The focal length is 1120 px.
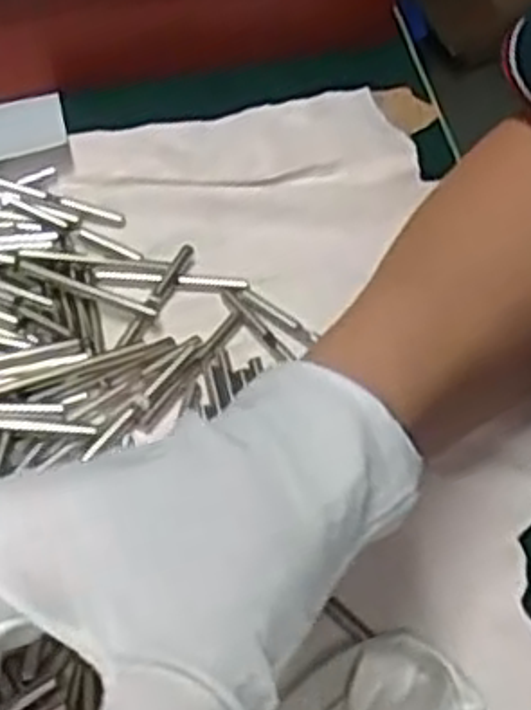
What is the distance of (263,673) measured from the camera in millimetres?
214

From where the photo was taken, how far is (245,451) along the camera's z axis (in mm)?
237

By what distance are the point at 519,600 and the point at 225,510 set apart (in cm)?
12.6

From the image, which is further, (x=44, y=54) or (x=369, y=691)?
(x=44, y=54)

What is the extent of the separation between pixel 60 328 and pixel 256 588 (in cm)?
17.1

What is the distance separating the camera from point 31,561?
21.5 centimetres

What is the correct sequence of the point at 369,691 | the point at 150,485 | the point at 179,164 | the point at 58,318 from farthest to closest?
the point at 179,164, the point at 58,318, the point at 369,691, the point at 150,485

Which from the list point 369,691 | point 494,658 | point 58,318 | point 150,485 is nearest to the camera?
point 150,485

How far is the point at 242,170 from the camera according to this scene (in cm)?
41.8

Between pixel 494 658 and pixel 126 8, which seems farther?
pixel 126 8

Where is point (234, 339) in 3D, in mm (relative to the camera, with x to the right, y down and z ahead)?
(-10, -5, 372)

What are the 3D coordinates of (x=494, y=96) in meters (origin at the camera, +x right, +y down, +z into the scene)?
(0.320, -0.364, 1.583)

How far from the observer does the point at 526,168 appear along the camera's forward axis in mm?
343

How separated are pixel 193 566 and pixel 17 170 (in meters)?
0.23

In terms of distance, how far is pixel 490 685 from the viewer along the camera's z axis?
12.13 inches

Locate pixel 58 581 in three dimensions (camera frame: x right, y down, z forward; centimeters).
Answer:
(-3.9, 4.2, 21.5)

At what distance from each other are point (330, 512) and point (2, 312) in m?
0.17

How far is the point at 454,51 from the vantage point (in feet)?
5.07

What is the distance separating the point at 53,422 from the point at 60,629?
137mm

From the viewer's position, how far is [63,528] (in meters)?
0.22
